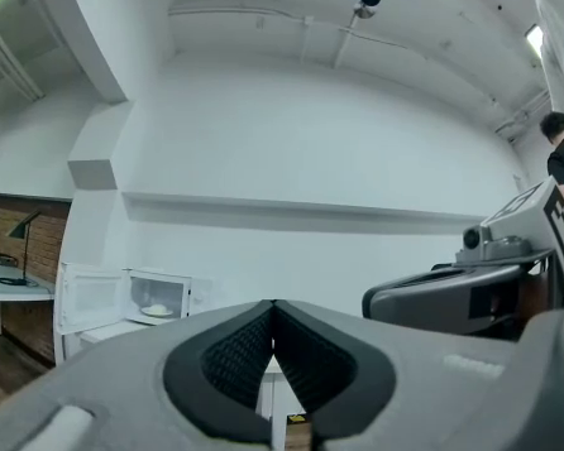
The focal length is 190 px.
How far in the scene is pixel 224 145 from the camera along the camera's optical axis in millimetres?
1209

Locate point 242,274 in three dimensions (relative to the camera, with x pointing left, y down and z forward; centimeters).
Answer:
(25.2, 31.7, 119.0)

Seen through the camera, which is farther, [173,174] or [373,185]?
[373,185]

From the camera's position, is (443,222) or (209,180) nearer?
(209,180)

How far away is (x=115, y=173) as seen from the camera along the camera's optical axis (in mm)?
953

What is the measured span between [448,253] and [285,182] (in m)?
1.63

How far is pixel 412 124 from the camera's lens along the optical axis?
1583 millimetres

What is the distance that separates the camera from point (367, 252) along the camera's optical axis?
1.34 m

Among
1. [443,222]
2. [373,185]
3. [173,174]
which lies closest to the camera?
[173,174]

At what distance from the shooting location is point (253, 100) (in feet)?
4.42

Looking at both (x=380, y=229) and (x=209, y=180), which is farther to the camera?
(x=380, y=229)

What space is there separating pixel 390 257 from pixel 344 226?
44.0 cm

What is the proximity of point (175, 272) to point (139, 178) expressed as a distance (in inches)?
26.40

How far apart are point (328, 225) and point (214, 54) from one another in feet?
6.65

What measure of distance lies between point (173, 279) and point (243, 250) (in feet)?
1.63

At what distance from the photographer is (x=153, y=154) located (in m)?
1.12

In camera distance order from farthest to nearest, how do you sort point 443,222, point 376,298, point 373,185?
point 443,222 → point 373,185 → point 376,298

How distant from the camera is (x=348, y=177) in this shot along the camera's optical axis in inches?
50.58

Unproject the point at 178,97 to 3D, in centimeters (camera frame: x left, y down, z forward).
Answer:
(86.2, -105.8, 126.5)

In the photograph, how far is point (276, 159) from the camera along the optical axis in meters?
1.23

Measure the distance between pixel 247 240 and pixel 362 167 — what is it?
99.2 centimetres

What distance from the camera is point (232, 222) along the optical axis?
4.118 ft

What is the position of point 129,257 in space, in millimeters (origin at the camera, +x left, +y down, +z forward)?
(1041, 237, 1098)
